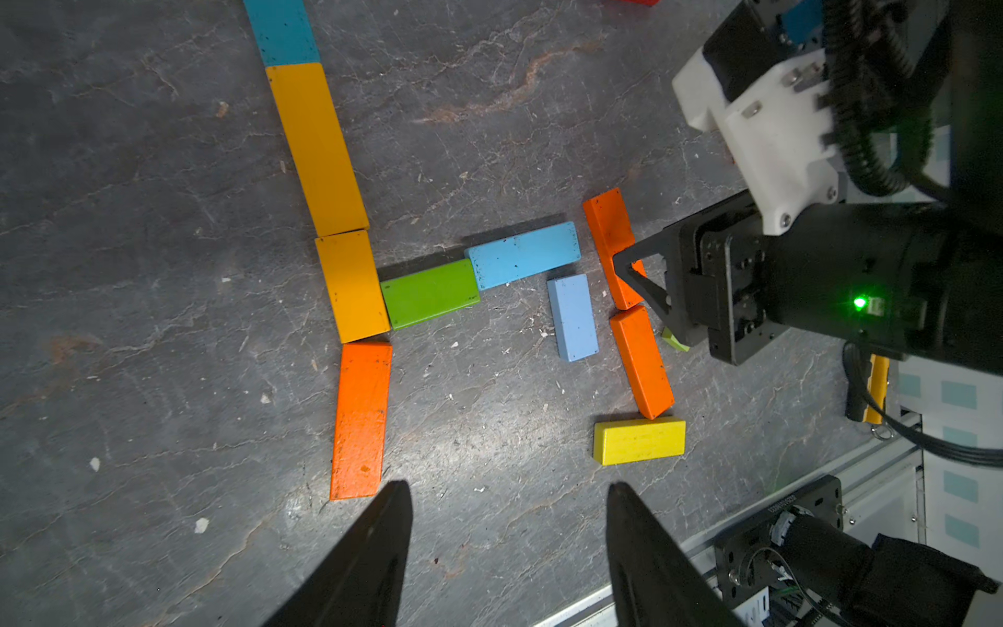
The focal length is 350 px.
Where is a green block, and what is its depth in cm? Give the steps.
Pixel: (433, 292)
Opposite edges: (386, 306), (476, 282)
Apparent size = sqrt((476 - 386)^2 + (306 - 282)^2) = 93 px
Physical size: about 5.9 cm
Distance = focal length * physical size / apparent size = 350 * 5.9 / 93 = 22.2 cm
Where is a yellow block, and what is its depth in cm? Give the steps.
Pixel: (301, 92)
Opposite edges: (292, 155), (343, 139)
Apparent size = sqrt((343 - 292)^2 + (155 - 139)^2) = 53 px
Physical size: about 2.9 cm
Distance = focal length * physical size / apparent size = 350 * 2.9 / 53 = 19.2 cm
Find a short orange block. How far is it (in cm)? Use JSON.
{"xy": [611, 229], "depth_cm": 28.0}
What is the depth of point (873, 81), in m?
0.138
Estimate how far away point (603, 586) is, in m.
0.301
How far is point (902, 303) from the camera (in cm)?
13.2
